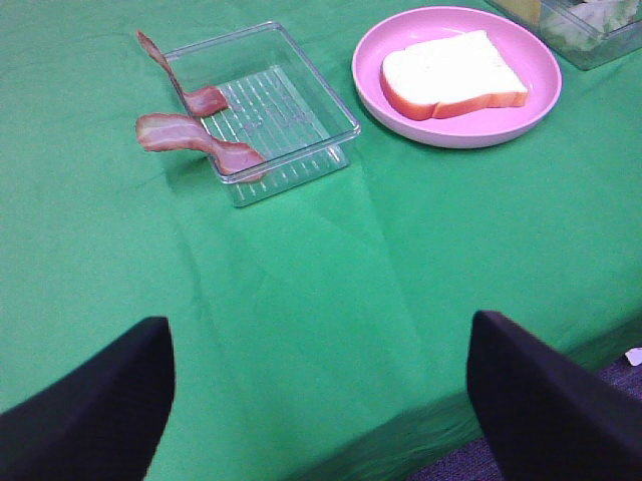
Operator: Please report the distance between the lens and the point at (49, 182). (Unit: centimeters) Tell me briefly.
Robot: The camera is 46.8 centimetres from the point at (49, 182).
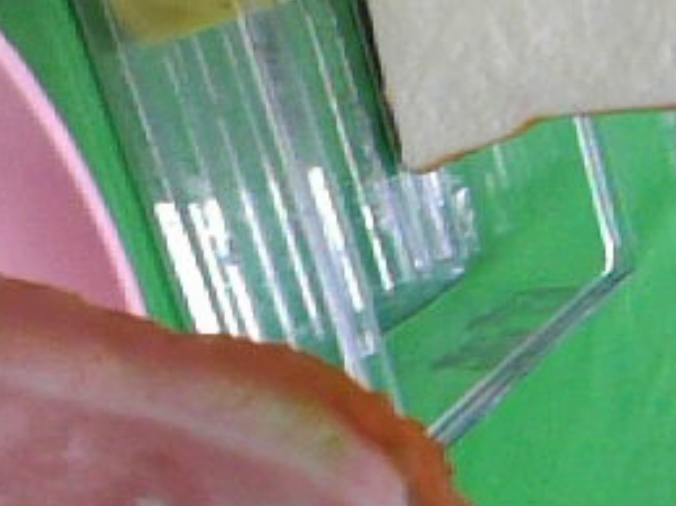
Operator: Please report the distance between the lens and the point at (233, 66). (Unit: centimeters) Tell me briefly.
Robot: The camera is 24.9 centimetres from the point at (233, 66).
